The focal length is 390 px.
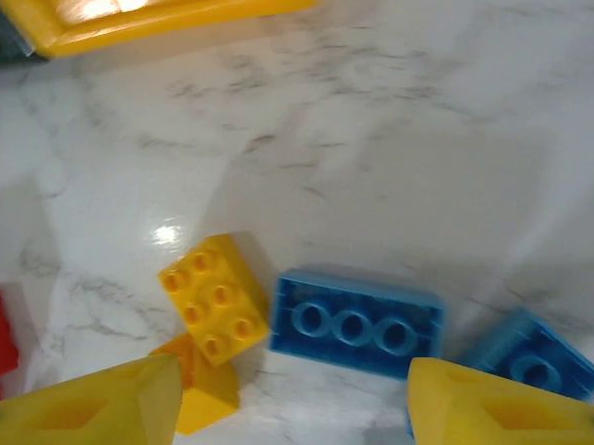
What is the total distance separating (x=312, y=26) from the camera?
0.170m

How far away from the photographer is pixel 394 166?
6.49 inches

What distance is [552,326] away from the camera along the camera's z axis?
15.4cm

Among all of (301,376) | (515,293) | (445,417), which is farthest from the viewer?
(301,376)

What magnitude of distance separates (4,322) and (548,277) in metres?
0.267

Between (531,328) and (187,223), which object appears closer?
(531,328)

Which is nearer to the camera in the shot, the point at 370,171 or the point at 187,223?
the point at 370,171

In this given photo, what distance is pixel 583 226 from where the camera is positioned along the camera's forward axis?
0.493 ft

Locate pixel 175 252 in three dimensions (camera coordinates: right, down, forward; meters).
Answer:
(-0.059, 0.015, 0.189)

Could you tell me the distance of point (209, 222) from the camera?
18.5 centimetres

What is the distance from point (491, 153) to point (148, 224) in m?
0.157

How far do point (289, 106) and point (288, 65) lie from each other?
0.018 metres

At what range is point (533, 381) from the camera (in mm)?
139

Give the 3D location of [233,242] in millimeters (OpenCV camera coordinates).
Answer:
(-30, 9, 182)

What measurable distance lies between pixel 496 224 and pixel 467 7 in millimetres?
87

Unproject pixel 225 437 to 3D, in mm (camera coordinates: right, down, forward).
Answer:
(-35, 104, 187)

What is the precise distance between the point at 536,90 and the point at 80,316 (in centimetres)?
23.5

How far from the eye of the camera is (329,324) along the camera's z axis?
152mm

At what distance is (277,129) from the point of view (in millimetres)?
176

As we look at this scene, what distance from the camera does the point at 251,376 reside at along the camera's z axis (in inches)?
7.20

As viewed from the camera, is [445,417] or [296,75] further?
[296,75]

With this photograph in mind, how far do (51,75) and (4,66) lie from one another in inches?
0.98

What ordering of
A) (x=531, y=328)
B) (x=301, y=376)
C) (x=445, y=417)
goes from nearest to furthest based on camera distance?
(x=445, y=417) < (x=531, y=328) < (x=301, y=376)
